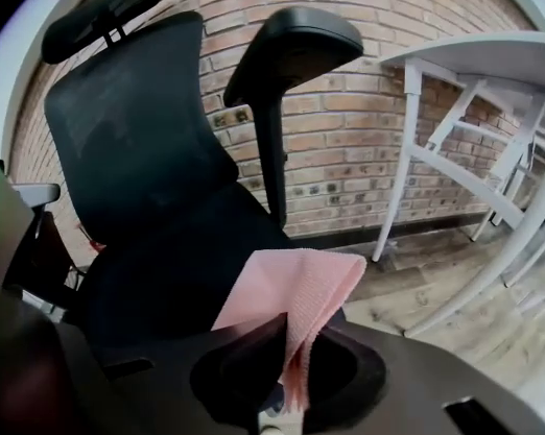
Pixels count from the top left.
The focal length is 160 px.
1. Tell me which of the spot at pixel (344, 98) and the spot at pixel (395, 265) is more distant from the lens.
the spot at pixel (395, 265)
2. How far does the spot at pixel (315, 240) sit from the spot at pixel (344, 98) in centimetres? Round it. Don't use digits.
fifty-nine centimetres
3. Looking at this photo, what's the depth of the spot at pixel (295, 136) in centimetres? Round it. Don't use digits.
forty-eight centimetres
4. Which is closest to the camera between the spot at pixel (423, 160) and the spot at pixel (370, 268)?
the spot at pixel (423, 160)
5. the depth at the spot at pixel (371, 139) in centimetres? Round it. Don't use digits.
forty-six centimetres
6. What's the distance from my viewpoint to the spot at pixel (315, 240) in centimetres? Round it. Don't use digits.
seventy-three centimetres
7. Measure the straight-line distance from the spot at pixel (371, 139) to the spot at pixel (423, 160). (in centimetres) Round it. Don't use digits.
twenty-two centimetres
